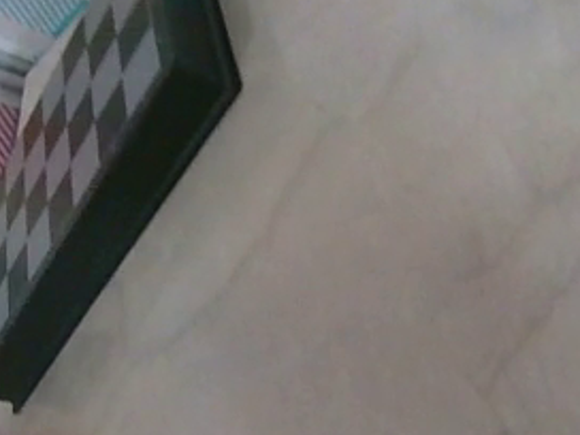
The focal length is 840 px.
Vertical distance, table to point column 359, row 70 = 0 mm
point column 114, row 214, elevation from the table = 22 mm
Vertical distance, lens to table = 217 mm
